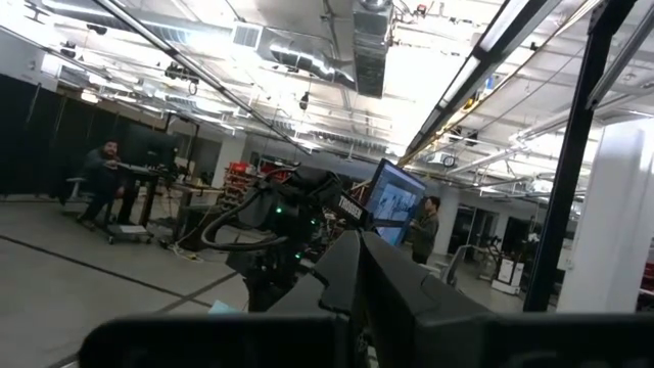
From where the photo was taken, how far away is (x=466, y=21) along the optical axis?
281.3cm

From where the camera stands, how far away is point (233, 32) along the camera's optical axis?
373.5cm

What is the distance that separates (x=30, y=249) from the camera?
118.46 inches

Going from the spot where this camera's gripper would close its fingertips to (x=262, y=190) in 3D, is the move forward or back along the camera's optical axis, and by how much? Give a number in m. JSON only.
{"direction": "forward", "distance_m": 0.349}

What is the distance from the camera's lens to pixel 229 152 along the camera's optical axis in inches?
207.69

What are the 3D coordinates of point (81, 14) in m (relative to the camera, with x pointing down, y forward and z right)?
(-2.144, 4.073, -3.099)

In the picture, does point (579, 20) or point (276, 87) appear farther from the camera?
point (276, 87)

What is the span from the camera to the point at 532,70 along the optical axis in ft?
10.586

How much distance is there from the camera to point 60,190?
4328mm

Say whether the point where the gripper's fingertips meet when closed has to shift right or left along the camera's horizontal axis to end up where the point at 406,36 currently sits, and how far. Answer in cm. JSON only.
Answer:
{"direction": "right", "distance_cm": 73.8}

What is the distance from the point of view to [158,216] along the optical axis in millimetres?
4408

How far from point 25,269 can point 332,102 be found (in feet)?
13.213

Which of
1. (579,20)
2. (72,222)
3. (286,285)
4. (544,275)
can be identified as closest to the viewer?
(286,285)

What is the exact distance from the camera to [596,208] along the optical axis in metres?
3.328

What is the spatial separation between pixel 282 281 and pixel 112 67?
19.137 feet

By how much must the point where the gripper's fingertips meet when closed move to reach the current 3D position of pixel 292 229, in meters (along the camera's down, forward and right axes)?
(0.042, 0.367, -0.064)

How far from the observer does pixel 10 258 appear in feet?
9.085

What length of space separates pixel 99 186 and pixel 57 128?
113.7cm

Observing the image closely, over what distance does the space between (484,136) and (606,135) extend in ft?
5.531

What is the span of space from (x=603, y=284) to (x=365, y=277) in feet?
13.740

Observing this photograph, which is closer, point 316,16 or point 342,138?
point 316,16

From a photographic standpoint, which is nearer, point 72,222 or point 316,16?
point 316,16

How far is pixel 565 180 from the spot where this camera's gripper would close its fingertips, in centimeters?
75.3

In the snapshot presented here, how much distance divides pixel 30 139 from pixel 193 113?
79.97 inches

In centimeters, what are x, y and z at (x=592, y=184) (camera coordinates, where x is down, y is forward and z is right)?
(-2.6, 338.1, 270.9)

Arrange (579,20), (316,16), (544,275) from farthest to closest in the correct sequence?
(316,16) → (579,20) → (544,275)

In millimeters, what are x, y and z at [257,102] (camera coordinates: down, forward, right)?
(-1334, 5233, -1157)
